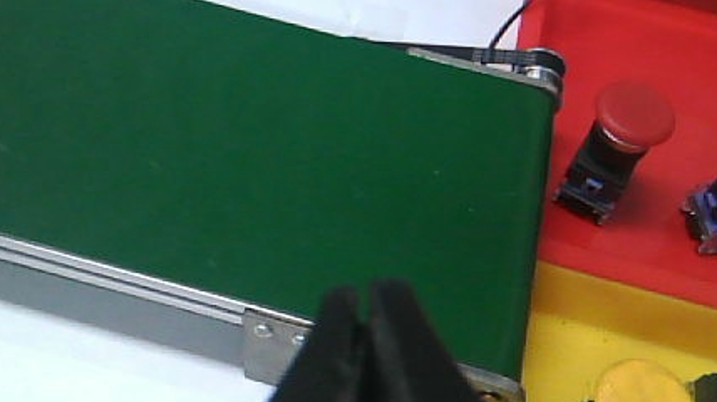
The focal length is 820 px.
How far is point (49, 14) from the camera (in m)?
0.40
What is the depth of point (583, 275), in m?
0.39
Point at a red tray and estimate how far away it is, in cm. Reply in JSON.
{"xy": [640, 2], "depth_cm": 54.4}
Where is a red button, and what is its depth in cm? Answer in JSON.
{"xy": [634, 111], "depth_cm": 38.8}
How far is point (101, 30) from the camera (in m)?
0.39
